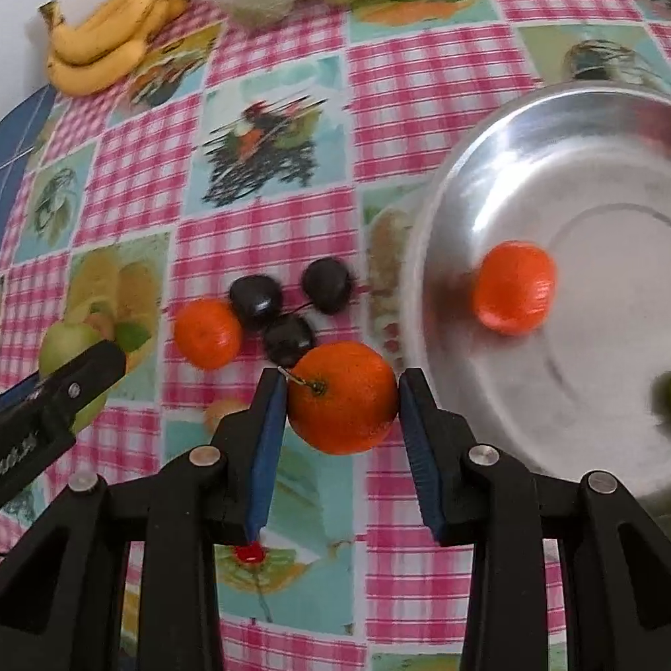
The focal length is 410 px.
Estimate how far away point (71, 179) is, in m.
0.325
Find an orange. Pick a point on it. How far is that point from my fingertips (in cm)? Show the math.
Where the fingertips would meet: at (341, 388), depth: about 12.9 cm
Orange: at (345, 407), depth: about 11.2 cm
Ahead = object depth - fingertip depth = 11.2 - 12.9 = -1.7 cm
Right of the fingertips: about 0.1 cm
Down from the fingertips: about 0.1 cm
Distance = sqrt(ahead^2 + right^2 + down^2) = sqrt((-1.7)^2 + 0.1^2 + 0.1^2) = 1.7 cm
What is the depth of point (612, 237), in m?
0.171
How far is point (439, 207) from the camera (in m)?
0.172
